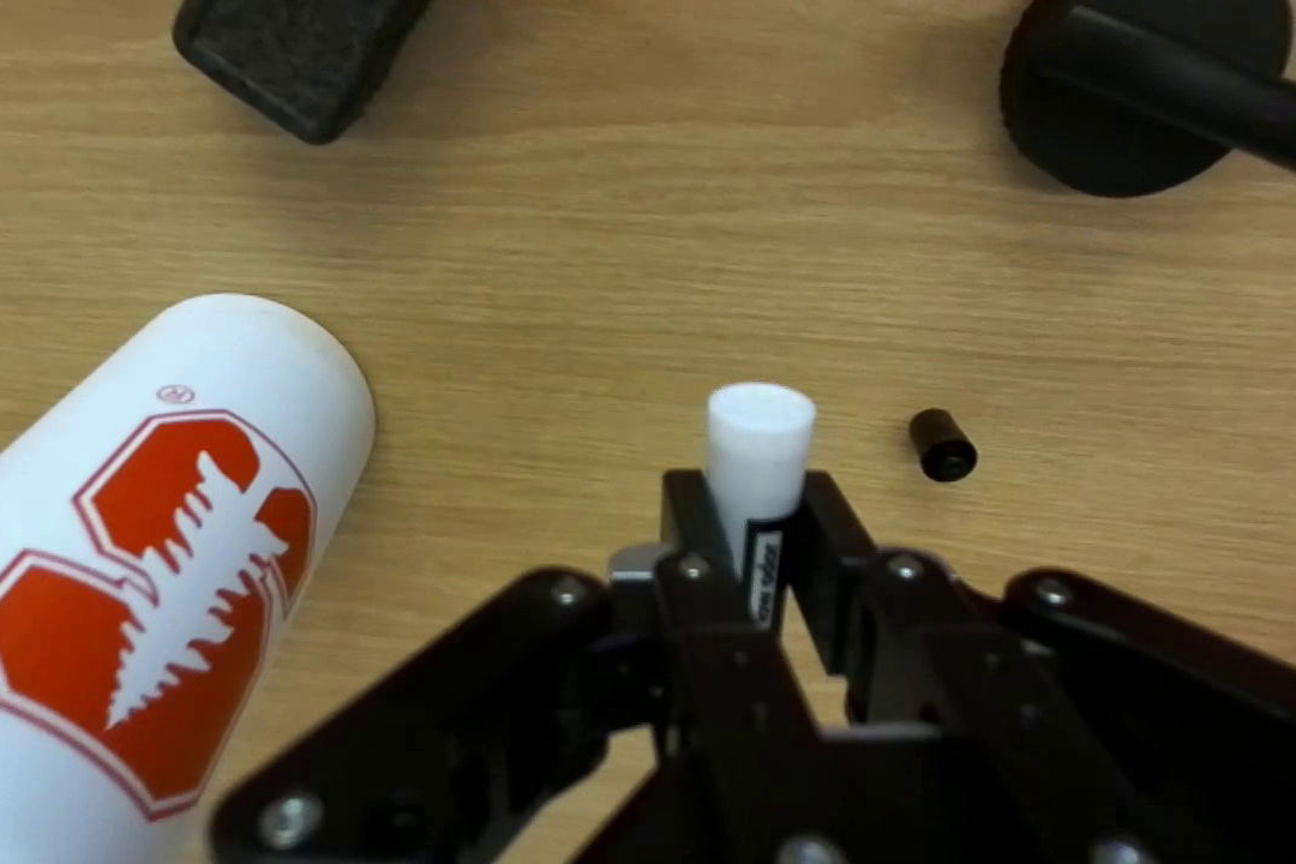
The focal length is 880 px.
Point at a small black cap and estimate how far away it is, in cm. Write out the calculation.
Location: (941, 444)
Opposite edges: (928, 409), (958, 480)
Size in pixels = √((958 - 928)² + (480 - 409)²) = 77 px
Physical size ≈ 2.7 cm
Distance from the camera = focal length · physical size / size in pixels = 880 · 2.7 / 77 = 30.9 cm
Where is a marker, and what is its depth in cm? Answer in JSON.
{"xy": [760, 451], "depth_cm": 14.9}
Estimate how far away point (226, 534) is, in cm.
21.8
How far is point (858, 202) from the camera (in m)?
0.276
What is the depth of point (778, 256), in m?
0.285
